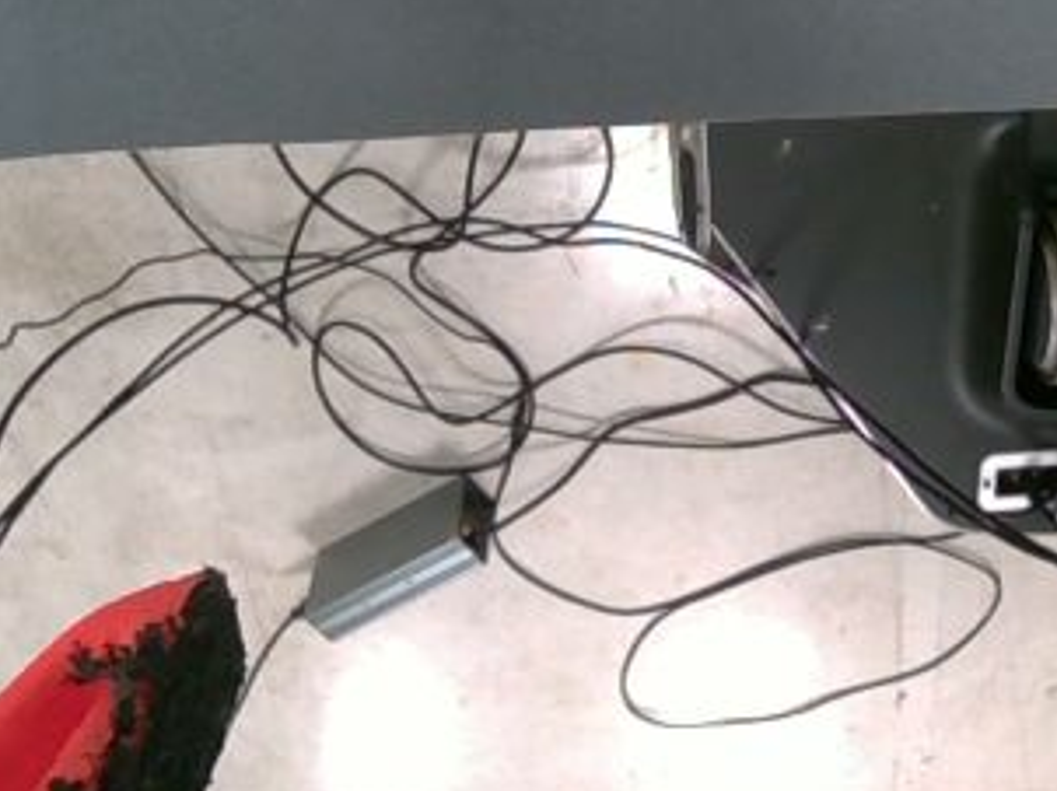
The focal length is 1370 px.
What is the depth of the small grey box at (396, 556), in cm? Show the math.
Actual size ≈ 21.1 cm
Edge pixels: (306, 603), (487, 510)
Size in the image = √((487 − 306)² + (603 − 510)²) = 203 px
Depth = focal length × actual size ÷ size in the image = 1370 × 21.1 ÷ 203 = 142.4 cm
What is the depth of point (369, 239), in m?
1.242
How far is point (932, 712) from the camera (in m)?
1.643
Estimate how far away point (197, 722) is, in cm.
8.9
